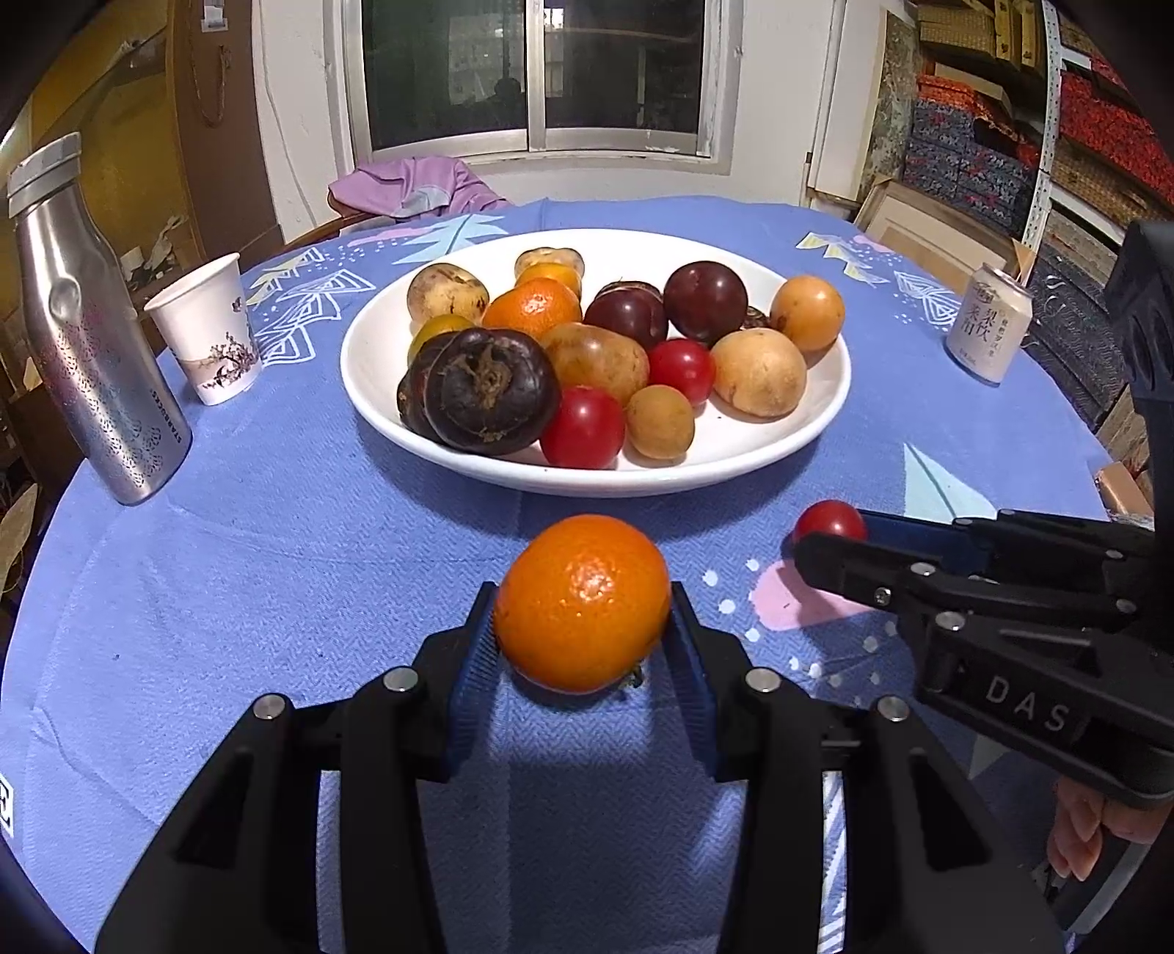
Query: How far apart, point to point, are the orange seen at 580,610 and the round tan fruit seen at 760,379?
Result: It comes to 5.1 inches.
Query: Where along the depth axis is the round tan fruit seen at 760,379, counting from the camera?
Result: Around 6.8 inches.
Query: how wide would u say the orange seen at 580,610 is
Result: 1.7 inches wide.
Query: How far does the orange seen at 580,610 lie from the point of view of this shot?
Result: Looks like 3.6 inches.
